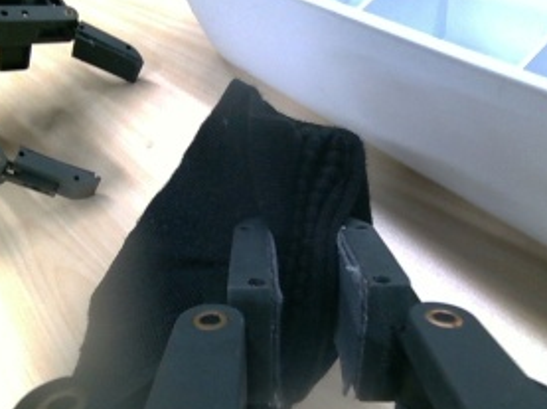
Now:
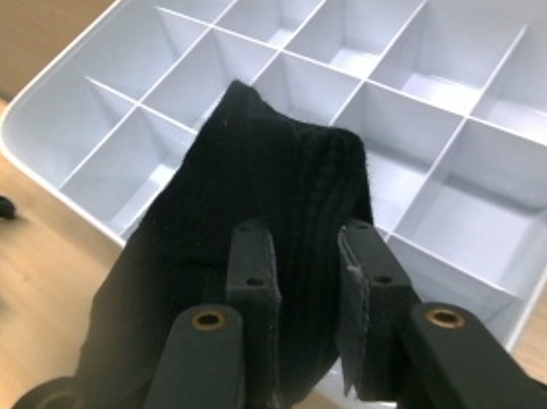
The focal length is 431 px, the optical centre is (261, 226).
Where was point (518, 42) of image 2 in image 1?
out of view
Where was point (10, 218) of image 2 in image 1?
[133, 80]
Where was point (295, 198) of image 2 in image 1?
moved
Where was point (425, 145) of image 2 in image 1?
out of view
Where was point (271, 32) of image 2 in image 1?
out of view
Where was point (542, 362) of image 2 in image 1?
out of view
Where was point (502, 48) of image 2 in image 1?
out of view
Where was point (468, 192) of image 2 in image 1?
out of view
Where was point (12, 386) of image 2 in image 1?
hidden
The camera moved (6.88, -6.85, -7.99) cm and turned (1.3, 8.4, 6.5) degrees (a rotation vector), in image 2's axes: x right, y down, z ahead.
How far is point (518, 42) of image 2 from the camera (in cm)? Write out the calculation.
Match in image 1: out of view, so can't triangulate
Estimated depth ≈ 24.6 cm
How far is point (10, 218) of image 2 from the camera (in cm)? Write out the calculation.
Match in image 1: (133, 80)
Lens distortion: small
Without the rotation = (133, 80) rotated by (-1.3, -8.4, -6.5) degrees = (45, 102)
Shift in y = 102 - 218 = -116 px
Pixels from centre = 102 - 226 = -124 px
Depth = (focal length × move down - pixels from centre × move ahead) / shift = (431 × (-6.85) - (-124) × (-7.99)) / (-116) = (-2952.35 - 990.76) / (-116) = -3943.11 / (-116) = 34.0 cm
